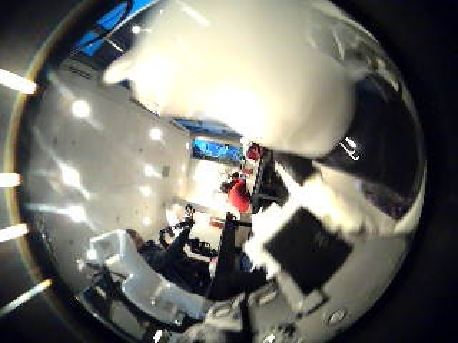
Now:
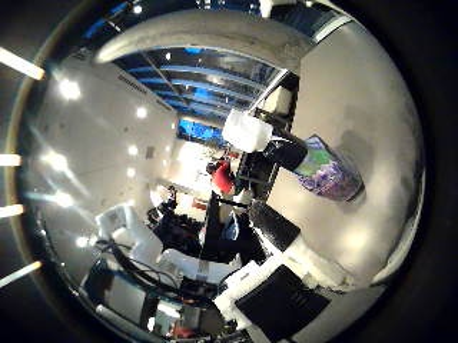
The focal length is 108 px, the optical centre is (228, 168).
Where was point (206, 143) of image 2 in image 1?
[221, 161]
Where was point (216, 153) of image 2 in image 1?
[231, 170]
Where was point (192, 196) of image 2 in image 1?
[209, 215]
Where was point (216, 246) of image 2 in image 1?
[229, 280]
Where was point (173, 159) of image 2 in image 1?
[189, 178]
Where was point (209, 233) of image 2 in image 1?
[221, 265]
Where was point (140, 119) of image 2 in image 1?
[155, 140]
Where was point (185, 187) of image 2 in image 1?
[201, 206]
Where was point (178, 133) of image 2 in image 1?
[192, 153]
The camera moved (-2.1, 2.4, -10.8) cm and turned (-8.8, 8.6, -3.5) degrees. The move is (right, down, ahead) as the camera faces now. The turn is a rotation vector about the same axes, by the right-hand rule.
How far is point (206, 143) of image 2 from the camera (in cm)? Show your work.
Match in image 1: (221, 161)
Lens distortion: small
Without the rotation = (221, 161) rotated by (8.8, -8.6, 3.5) degrees = (205, 143)
Disparity in x = 205 − 206 = -1 px, too small to triangulate
Estimated depth ≈ 676.9 cm
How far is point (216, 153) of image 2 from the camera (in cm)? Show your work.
Match in image 1: (231, 170)
Lens distortion: small
Without the rotation = (231, 170) rotated by (8.8, -8.6, 3.5) degrees = (215, 153)
Disparity in x = 215 − 216 = -1 px, too small to triangulate
Estimated depth ≈ 674.5 cm
